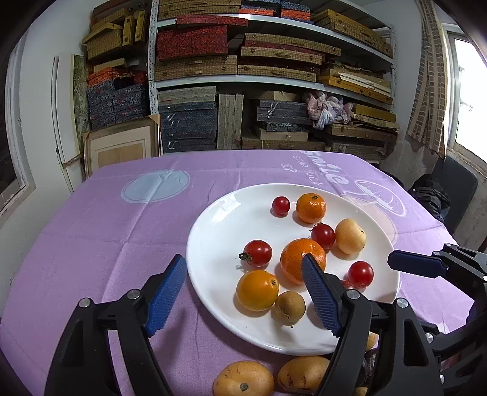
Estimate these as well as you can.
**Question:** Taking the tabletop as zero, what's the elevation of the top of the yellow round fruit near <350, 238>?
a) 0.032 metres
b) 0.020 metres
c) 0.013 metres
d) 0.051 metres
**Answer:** d

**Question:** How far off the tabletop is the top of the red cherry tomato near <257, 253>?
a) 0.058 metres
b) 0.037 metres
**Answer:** b

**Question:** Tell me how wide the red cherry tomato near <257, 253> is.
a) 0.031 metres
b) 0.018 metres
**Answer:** a

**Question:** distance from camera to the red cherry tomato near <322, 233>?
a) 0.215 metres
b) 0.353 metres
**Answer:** a

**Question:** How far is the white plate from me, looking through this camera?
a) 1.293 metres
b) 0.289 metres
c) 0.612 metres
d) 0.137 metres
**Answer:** b

